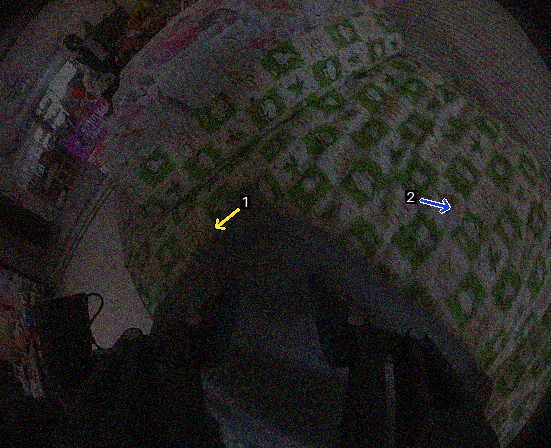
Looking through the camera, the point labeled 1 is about 9.5 inches away.
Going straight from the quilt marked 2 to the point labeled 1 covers 9.7 inches.
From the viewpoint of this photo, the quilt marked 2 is 5.8 inches away.
